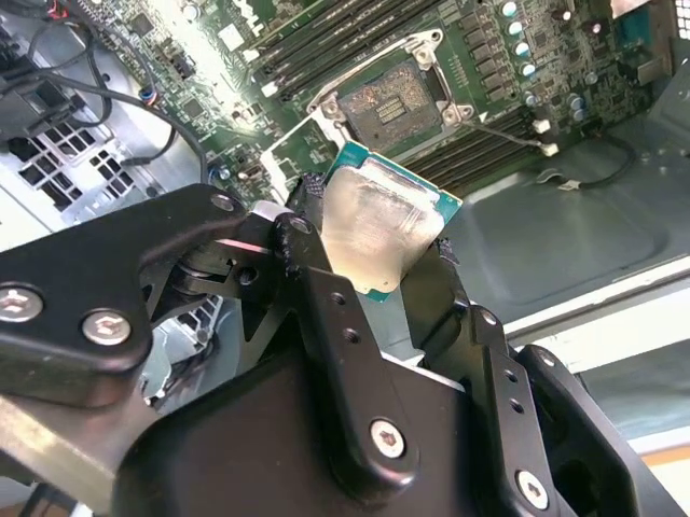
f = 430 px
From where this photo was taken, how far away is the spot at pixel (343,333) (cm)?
about 7.9 cm
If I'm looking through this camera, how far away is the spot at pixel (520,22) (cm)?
about 26.8 cm
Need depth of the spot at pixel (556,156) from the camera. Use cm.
about 31.8 cm
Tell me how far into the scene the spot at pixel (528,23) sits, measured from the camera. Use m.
about 0.269 m
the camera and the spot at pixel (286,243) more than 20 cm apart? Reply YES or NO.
NO
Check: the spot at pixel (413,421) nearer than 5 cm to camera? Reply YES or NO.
NO
